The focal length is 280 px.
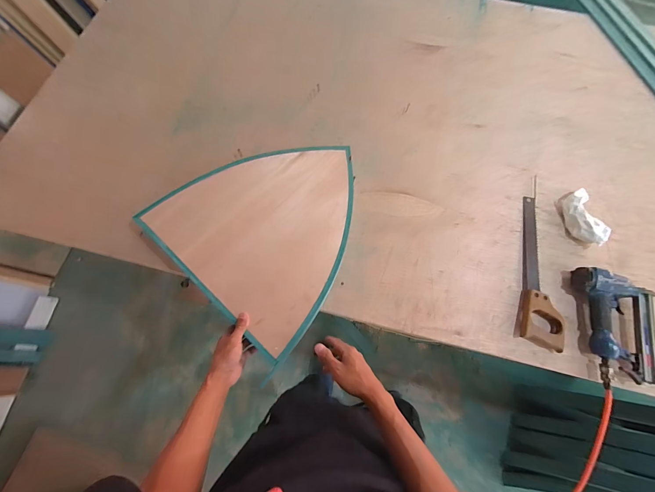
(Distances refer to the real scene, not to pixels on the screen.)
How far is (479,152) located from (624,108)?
47.9 centimetres

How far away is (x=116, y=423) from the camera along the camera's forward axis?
1227mm

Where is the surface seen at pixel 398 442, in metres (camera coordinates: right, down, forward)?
(0.106, 0.292, 0.416)

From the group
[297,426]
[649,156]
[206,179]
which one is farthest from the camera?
[649,156]

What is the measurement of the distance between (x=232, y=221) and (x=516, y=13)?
1.185 m

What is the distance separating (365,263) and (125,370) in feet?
4.471

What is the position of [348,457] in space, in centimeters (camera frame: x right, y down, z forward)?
(3.0, 29.3, 38.8)

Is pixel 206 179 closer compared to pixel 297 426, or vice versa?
pixel 297 426

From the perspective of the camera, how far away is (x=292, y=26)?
0.959m

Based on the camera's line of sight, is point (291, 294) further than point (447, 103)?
No

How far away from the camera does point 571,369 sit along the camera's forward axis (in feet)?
2.015

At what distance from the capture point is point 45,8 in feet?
4.188

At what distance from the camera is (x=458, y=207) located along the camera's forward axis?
0.745 metres

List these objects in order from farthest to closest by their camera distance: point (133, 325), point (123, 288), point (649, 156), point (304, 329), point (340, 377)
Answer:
point (123, 288)
point (133, 325)
point (649, 156)
point (304, 329)
point (340, 377)

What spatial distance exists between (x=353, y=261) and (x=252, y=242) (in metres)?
0.249

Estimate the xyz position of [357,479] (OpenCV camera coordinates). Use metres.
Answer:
(0.037, 0.291, 0.348)

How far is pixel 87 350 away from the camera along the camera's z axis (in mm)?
1414

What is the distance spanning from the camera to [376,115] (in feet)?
2.723

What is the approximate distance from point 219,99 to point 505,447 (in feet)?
5.843

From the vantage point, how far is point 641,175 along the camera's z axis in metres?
0.764

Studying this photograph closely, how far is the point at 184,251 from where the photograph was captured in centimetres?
64.1

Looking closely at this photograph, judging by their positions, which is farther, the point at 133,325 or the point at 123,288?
the point at 123,288

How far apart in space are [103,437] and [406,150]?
5.693 ft
